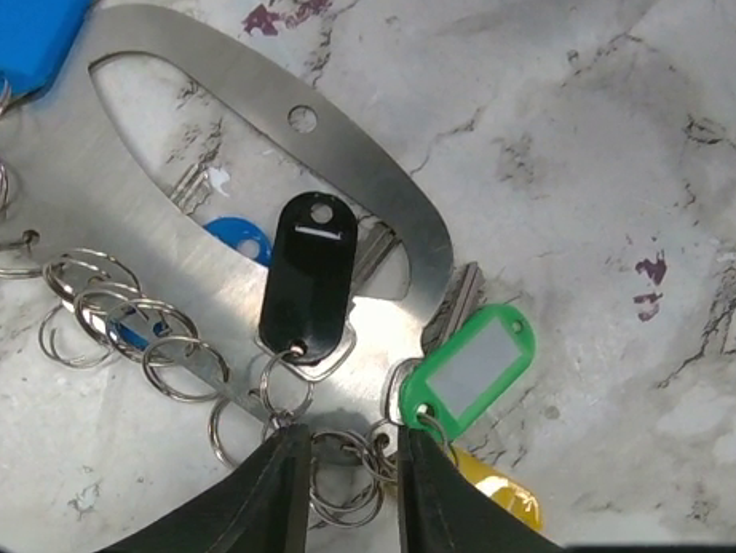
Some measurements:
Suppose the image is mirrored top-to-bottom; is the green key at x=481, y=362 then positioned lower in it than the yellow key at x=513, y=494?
yes

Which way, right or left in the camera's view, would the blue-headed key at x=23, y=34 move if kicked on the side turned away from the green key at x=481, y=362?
right

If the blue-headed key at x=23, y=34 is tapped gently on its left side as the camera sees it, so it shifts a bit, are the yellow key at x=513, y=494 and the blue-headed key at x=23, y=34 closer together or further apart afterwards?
closer together

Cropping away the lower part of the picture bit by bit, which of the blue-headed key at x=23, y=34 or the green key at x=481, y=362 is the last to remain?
the blue-headed key

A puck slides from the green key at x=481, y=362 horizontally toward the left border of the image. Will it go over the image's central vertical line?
yes

